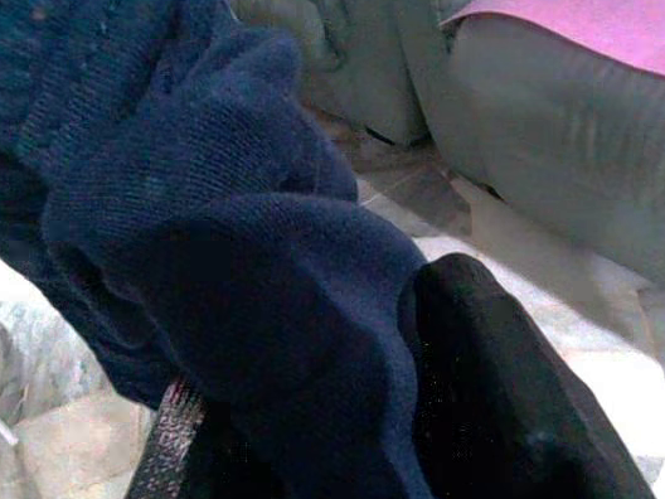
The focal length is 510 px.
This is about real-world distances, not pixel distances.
straight-line distance point (451,263) to point (297,381)	3.4 centimeters
point (650,398) depth	72.5 centimeters
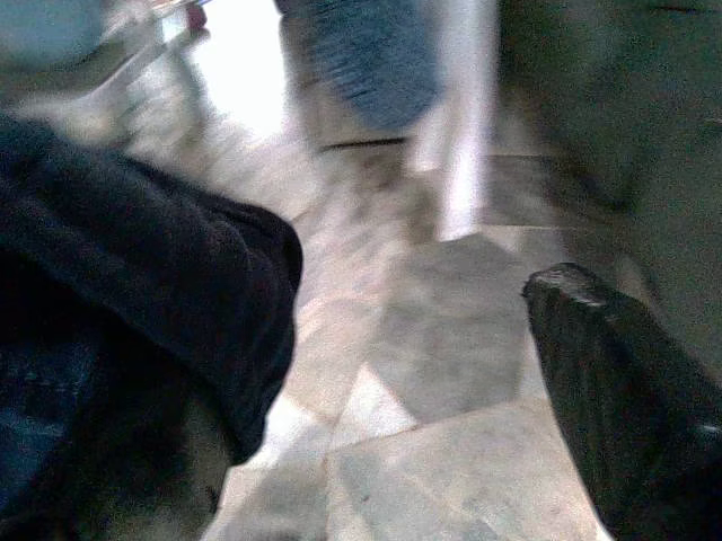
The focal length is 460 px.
straight-line distance point (613,178) to point (15,37)	125.0 centimeters
point (15,37) depth	93.9 centimeters
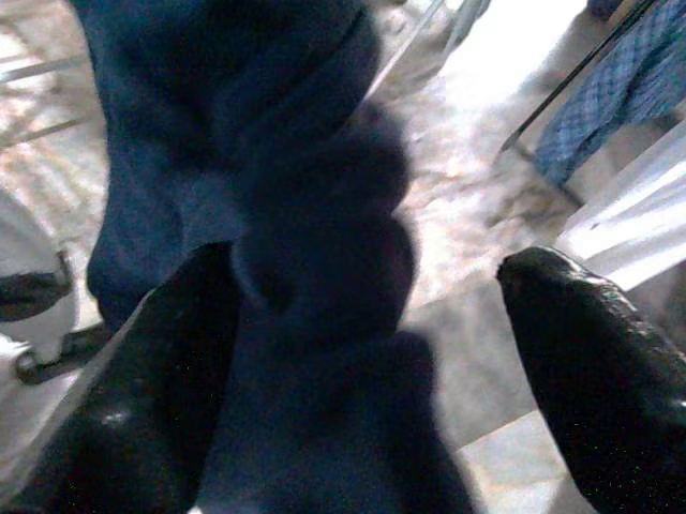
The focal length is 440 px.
straight-line distance point (62,145) to point (502,270)	103.1 centimeters
point (498,210) depth	110.1 centimeters
